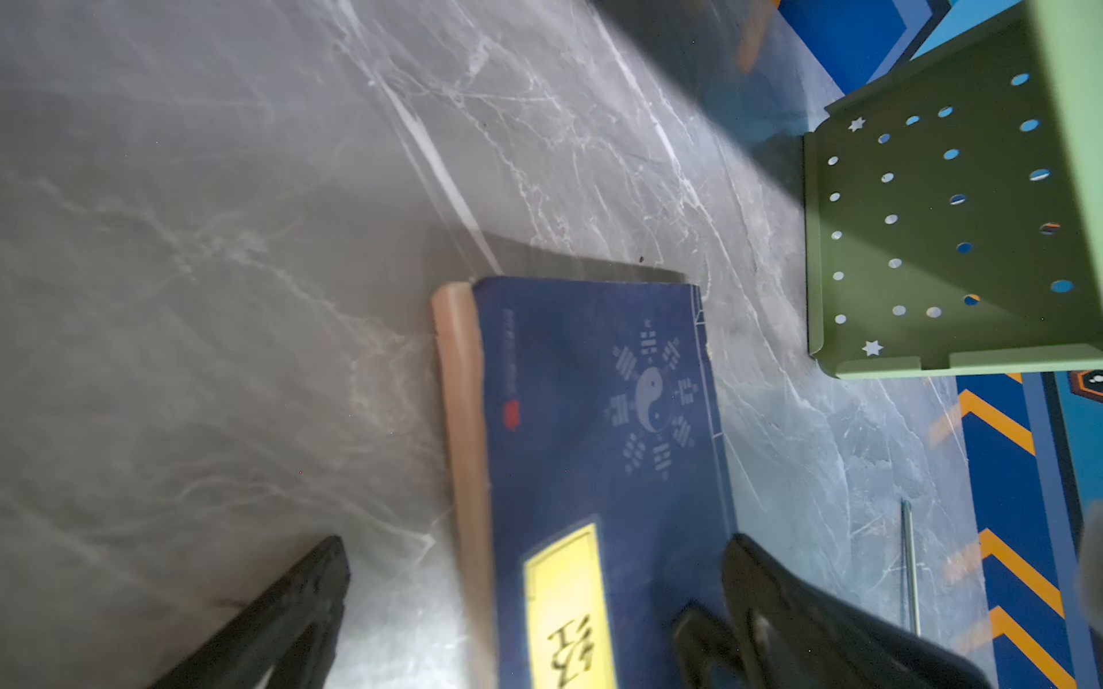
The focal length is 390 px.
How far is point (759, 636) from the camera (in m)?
0.083
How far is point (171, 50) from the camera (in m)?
0.093
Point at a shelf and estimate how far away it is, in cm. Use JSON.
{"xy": [955, 239], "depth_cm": 22.3}
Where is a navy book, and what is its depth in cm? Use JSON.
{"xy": [596, 429], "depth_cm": 13.0}
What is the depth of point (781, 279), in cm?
25.4
